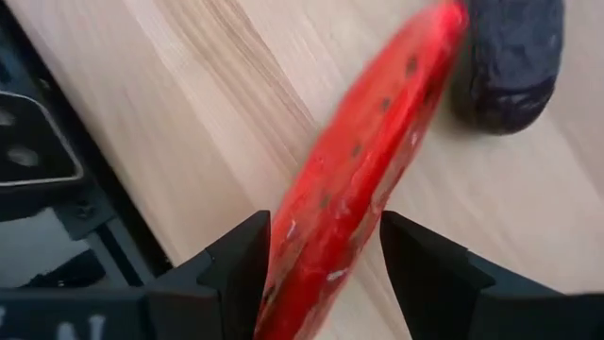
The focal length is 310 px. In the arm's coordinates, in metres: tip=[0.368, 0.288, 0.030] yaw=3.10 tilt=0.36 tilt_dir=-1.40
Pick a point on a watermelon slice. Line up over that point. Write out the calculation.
Watermelon slice: at (363, 179)
Going straight down, the gripper lands at: (330, 222)
Offset right in the picture ≈ 0.010 m
Offset up in the picture ≈ 0.016 m
Picture right, in the arm's axes = (cos(yaw), sin(yaw)) = (cos(3.10), sin(3.10)) = (-0.999, 0.042)
Picture up, in the arm's axes = (-sin(yaw), cos(yaw)) = (-0.042, -0.999)
Move = offset right × picture right + offset up × picture up = 0.010 × (-0.999, 0.042) + 0.016 × (-0.042, -0.999) = (-0.011, -0.016) m
Goal = tip + move = (0.368, 0.288) + (-0.011, -0.016) = (0.357, 0.272) m
Distance to move = √((-0.011)² + (-0.016)²) = 0.019 m
Lined up before moving (within 0.02 m)? 0.019 < 0.02, so yes
